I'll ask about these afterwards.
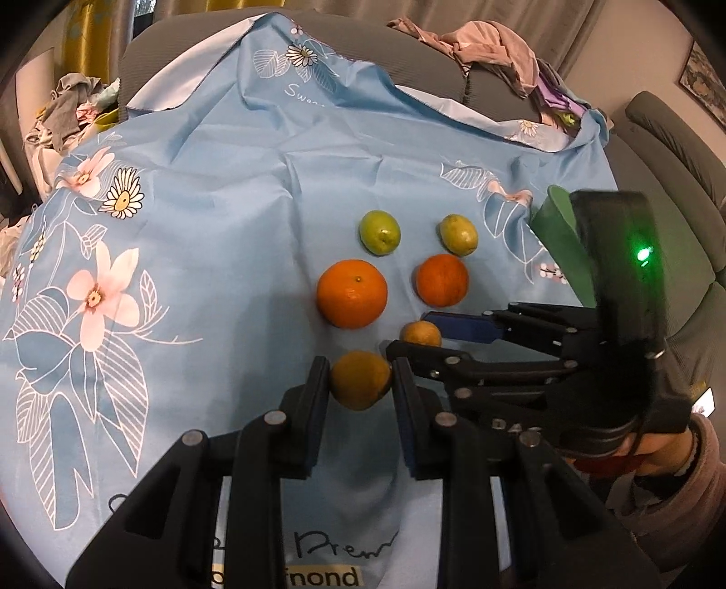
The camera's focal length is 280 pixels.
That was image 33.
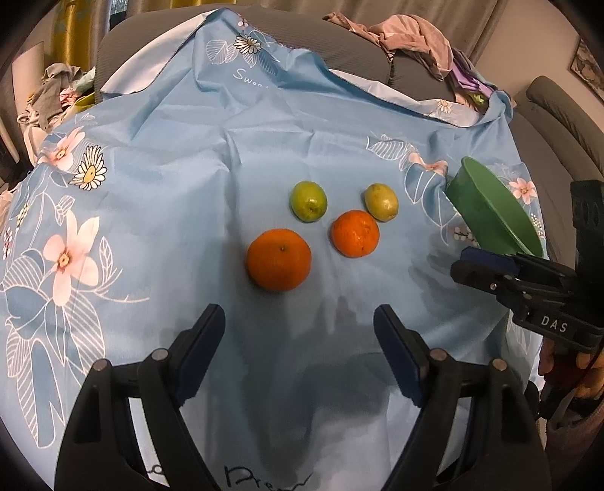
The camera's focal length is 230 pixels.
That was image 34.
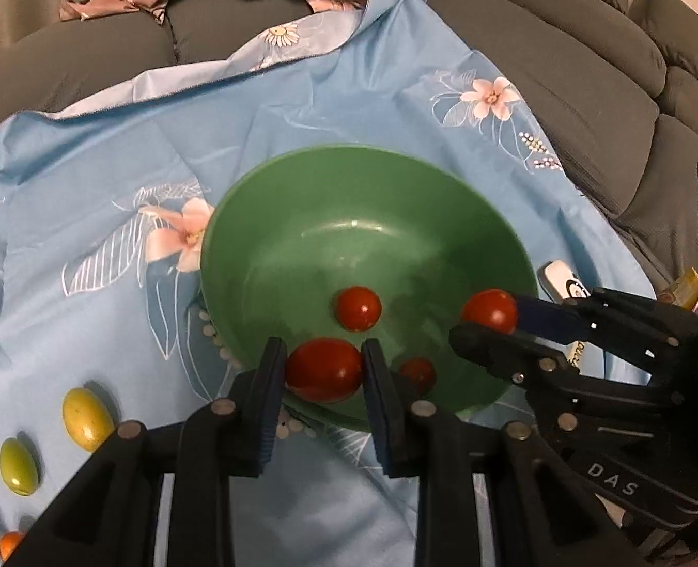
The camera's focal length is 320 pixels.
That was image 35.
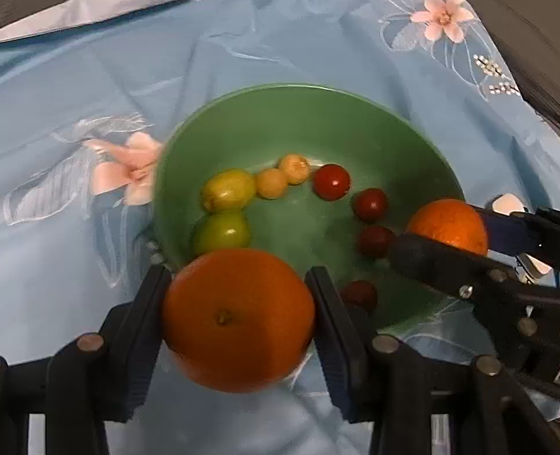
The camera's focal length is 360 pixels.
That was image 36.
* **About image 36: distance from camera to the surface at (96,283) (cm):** 24
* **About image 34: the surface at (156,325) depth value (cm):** 13
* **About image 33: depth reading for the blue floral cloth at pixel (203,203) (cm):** 19
